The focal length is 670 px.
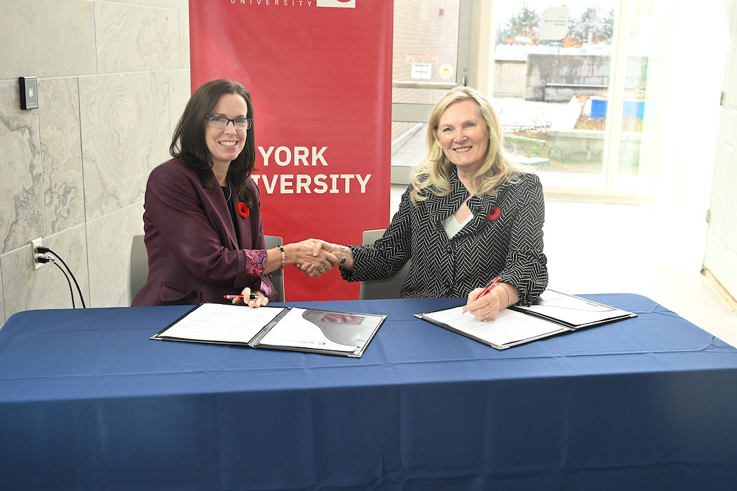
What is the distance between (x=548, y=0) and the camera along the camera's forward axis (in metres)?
6.94

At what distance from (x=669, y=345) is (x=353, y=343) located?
30.5 inches

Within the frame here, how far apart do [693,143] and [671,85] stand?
3.73 ft

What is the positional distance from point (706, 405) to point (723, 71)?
4027 millimetres

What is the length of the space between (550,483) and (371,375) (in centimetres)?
48

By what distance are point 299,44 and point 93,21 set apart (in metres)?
0.92

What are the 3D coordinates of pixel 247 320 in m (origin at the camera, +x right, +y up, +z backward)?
(-0.32, -0.20, -1.76)

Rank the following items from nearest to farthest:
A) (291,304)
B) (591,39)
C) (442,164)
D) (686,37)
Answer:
(291,304) → (442,164) → (686,37) → (591,39)

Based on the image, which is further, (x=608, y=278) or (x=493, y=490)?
(x=608, y=278)

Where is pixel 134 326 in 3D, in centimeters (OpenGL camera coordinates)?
(-60, -21, -172)

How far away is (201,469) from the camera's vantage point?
1396 mm

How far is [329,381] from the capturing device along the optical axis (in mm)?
1415

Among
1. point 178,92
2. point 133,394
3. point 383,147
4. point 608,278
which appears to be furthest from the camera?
point 608,278

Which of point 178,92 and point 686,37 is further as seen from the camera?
point 686,37

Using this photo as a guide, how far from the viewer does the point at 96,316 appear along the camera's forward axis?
5.88 feet

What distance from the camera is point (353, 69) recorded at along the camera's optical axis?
2.97 m

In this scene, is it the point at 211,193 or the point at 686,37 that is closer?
the point at 211,193

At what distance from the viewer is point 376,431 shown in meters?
1.43

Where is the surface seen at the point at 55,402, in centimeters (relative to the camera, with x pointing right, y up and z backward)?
(-63, -31, -134)

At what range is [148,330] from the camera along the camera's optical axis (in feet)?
5.56

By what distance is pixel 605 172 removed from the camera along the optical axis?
284 inches

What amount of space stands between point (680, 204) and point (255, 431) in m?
5.29

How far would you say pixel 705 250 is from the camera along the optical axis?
188 inches
